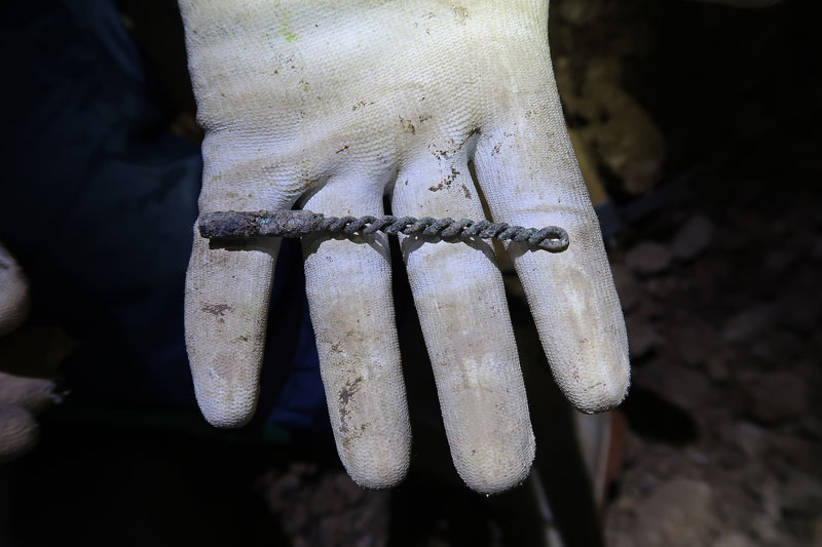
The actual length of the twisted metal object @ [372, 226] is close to 9.0 centimeters.
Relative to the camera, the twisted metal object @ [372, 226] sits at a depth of 16.5 centimeters.
